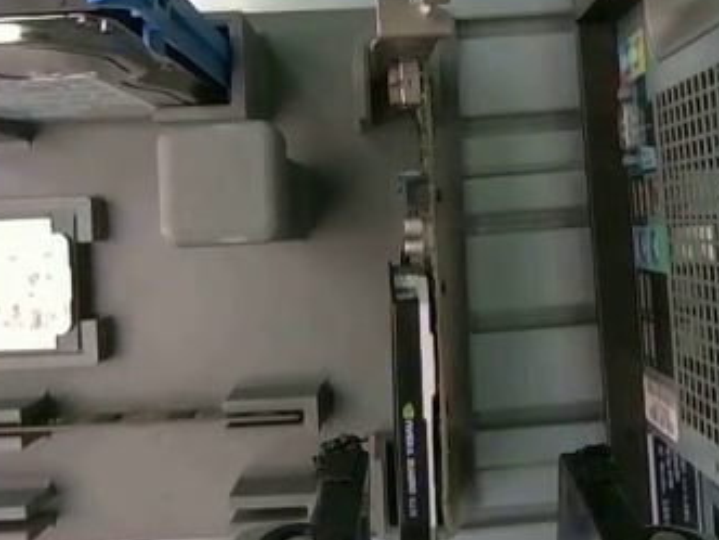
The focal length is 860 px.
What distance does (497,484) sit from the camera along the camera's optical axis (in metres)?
0.348

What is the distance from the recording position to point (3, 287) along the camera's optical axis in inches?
13.11

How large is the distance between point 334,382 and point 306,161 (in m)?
0.089

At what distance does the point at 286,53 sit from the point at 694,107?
6.42 inches

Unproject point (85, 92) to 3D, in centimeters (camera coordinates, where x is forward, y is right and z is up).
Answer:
(26.7, -8.4, 5.5)

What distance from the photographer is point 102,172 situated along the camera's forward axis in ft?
1.129

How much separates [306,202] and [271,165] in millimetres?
128

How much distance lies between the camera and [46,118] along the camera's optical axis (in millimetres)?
322

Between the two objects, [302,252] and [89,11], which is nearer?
[89,11]

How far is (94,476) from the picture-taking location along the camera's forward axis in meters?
0.351

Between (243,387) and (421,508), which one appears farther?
(243,387)

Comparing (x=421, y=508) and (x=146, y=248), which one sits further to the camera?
(x=146, y=248)

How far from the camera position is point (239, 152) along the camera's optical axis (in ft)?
0.659

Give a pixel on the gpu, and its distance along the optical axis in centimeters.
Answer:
(414, 343), 26.5 centimeters

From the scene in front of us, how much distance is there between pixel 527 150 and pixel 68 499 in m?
0.231

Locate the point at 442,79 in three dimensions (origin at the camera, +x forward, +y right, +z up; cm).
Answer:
(34.0, 3.4, 7.7)

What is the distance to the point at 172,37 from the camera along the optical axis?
0.230m

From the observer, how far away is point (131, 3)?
0.630ft
